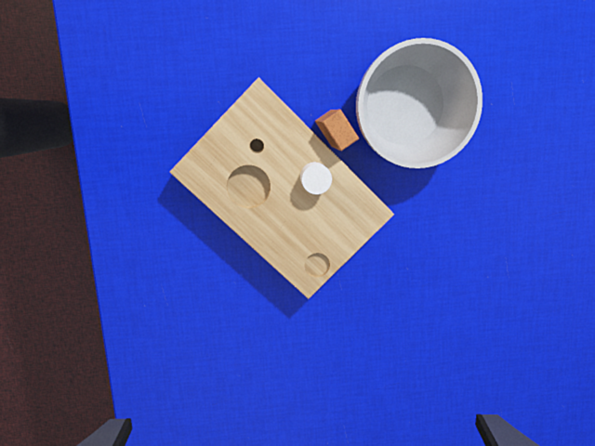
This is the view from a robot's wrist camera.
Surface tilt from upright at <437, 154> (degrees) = 9
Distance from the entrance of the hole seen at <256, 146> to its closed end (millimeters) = 19
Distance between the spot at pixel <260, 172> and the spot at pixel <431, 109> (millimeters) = 163
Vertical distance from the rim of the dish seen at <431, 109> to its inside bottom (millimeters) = 43
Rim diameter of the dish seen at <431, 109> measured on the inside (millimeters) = 94
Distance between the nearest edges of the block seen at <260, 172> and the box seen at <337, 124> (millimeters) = 4
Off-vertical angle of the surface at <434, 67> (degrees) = 28
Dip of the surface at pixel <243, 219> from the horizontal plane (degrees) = 0
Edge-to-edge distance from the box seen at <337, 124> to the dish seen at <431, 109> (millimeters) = 7
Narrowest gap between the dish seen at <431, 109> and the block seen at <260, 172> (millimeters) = 25
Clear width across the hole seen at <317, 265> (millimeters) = 22
